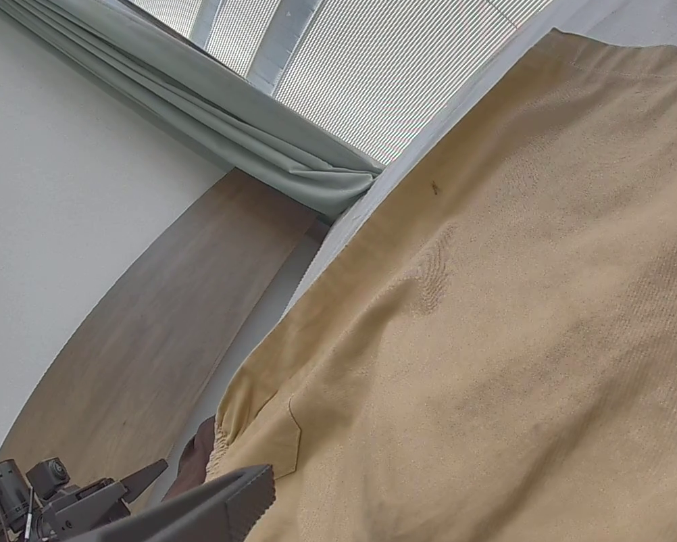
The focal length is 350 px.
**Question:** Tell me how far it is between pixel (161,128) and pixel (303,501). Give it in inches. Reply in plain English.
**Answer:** roughly 62.4 inches

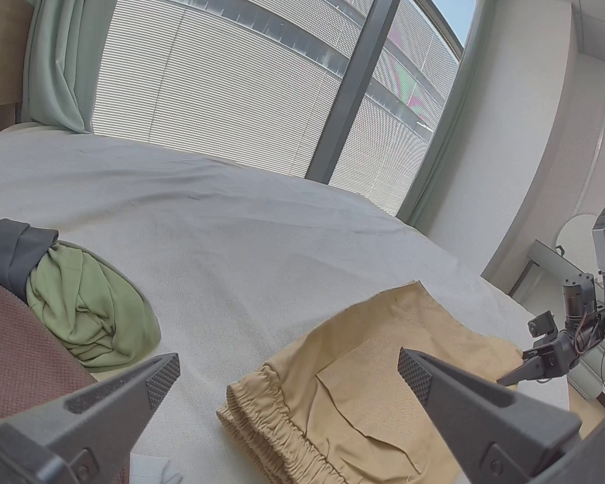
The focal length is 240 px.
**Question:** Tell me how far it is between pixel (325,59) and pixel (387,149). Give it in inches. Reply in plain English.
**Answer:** roughly 31.4 inches

